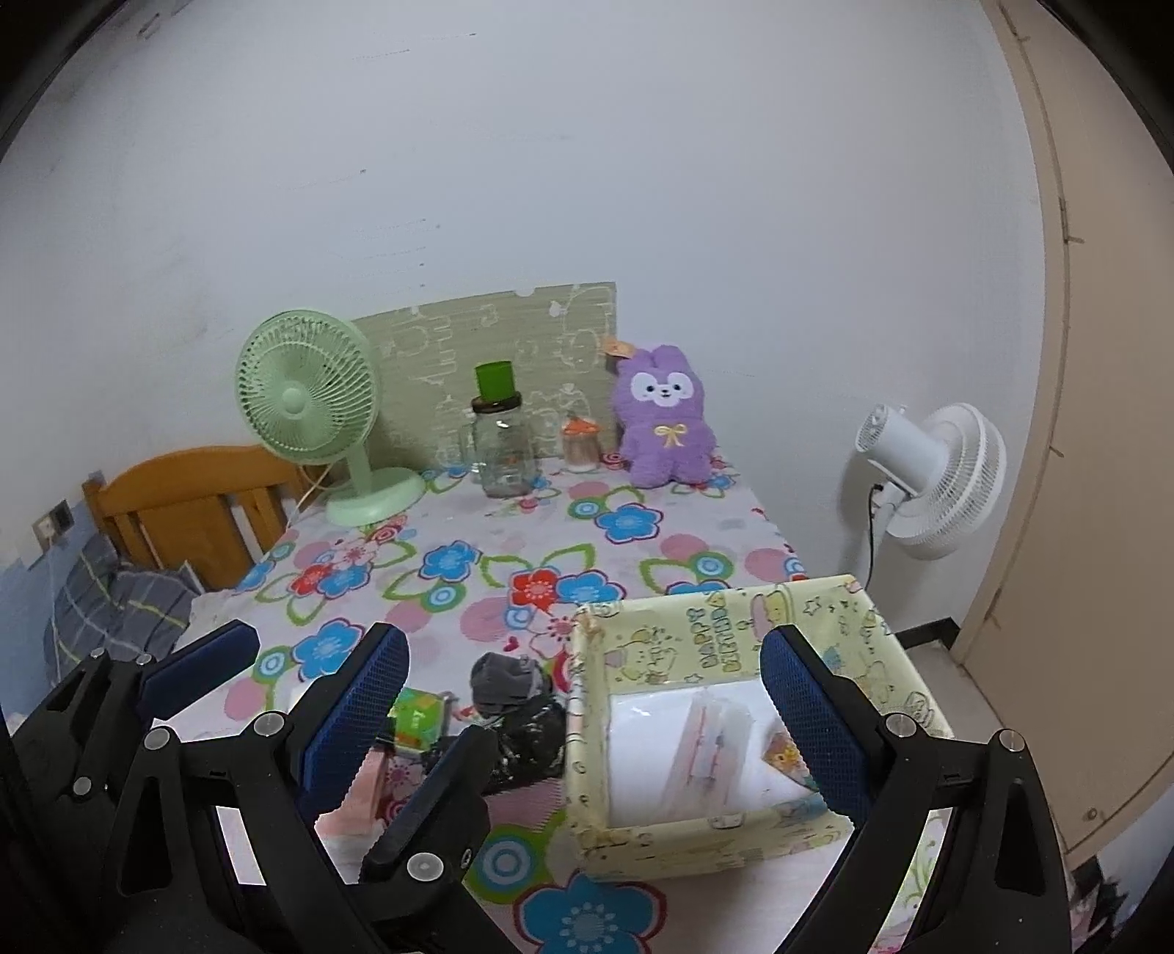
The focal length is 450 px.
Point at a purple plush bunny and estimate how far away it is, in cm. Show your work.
Position in the image: (664, 419)
Edges: (622, 427), (703, 411)
Apparent size = √((703 − 622)² + (427 − 411)²) = 83 px
Physical size ≈ 12.1 cm
Depth = focal length × physical size ÷ apparent size = 450 × 12.1 ÷ 83 = 65.6 cm
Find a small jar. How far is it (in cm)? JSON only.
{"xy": [580, 445], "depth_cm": 67.4}
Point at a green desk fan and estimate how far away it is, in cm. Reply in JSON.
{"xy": [315, 412], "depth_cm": 48.7}
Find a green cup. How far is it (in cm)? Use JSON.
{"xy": [495, 381], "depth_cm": 57.8}
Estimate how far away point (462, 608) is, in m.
0.434
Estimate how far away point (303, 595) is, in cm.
46.4
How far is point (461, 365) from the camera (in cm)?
69.2
